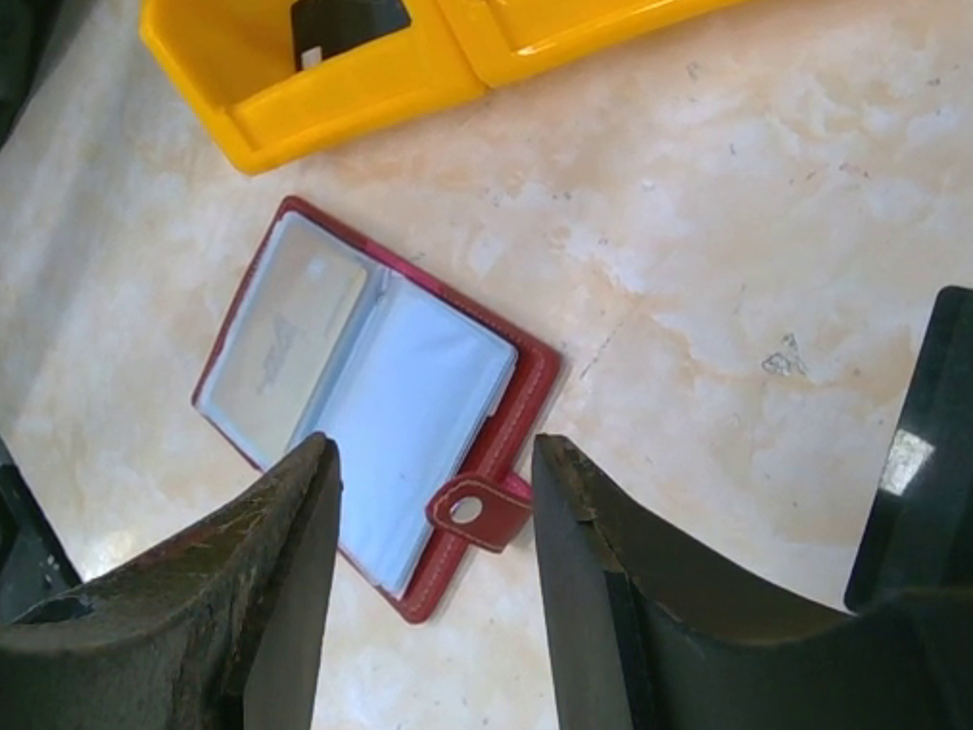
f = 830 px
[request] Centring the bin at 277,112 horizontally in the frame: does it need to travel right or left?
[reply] right
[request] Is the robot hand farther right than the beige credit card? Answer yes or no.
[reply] yes
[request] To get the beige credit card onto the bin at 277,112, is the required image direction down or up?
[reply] up
